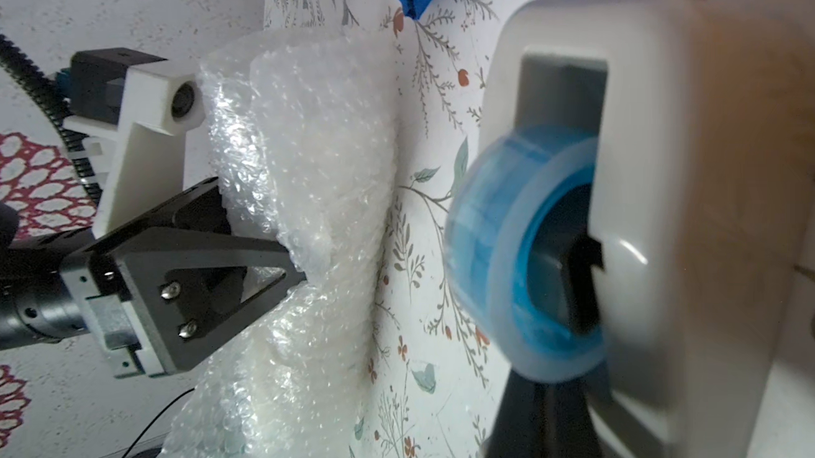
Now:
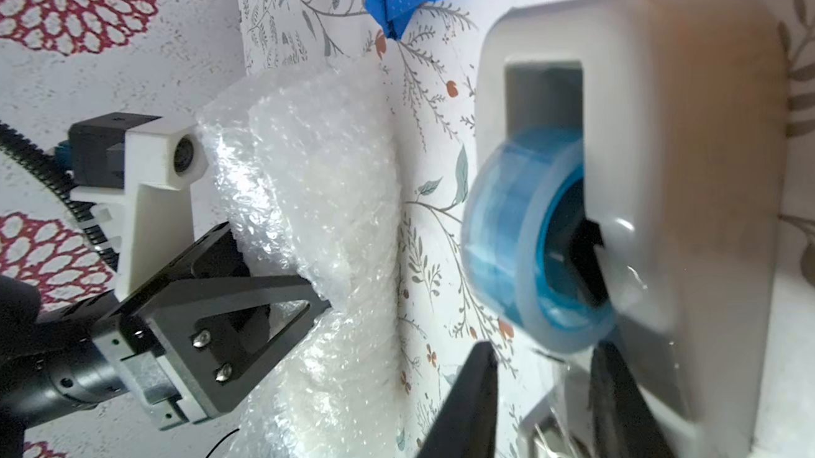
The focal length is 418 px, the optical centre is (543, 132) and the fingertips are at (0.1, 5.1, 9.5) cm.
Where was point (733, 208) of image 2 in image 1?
[746, 250]
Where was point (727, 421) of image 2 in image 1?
out of view
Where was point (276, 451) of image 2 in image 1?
[228, 419]
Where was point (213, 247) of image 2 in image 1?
[200, 199]
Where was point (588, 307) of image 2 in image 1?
[571, 332]
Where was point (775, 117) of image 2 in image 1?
[806, 159]
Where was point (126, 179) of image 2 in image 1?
[121, 115]
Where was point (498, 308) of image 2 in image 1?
[475, 311]
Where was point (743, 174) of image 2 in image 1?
[765, 215]
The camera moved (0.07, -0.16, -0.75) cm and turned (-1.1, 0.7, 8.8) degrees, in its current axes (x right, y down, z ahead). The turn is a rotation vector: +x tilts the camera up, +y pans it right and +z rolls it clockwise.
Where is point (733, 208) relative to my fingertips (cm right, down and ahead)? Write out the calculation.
Same point in image 1: (746, 250)
Lens distortion: small
Corrected for the turn = (746, 250) rotated by (1.1, -0.7, -8.8) degrees = (754, 209)
Parallax in x = 754 - 733 = 21 px
Pixels from centre = 754 - 543 = 211 px
Depth = (focal length * move right - pixels from centre * move ahead) / parallax = (418 * 0.07 - 211 * (-0.75)) / 21 = (29.26 - (-158.25)) / 21 = 187.51 / 21 = 8.9 cm
Right of the camera = (x - centre x) * depth / focal length = (733 - 543) * 8.9 / 418 = 4.0 cm
Down from the camera = (y - centre y) * depth / focal length = (208 - 132) * 8.9 / 418 = 1.6 cm
Offset = (right, down, depth) - fingertips = (4.0, 1.6, 8.9) - (0.1, 5.1, 9.5) = (3.9, -3.5, -0.6) cm
Would closing now pinch that exact spot? no
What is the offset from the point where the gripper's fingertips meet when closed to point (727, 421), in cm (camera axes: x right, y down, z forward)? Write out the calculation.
Same point in image 1: out of view, so can't triangulate
Depth ~ 9.7 cm
Right of the camera ~ 4.3 cm
Down from the camera ~ 6.3 cm
Offset = (right, down, depth) - fingertips = (4.3, 6.3, 9.7) - (0.1, 5.1, 9.5) = (4.2, 1.2, 0.2) cm
Would closing now pinch that exact spot? maybe
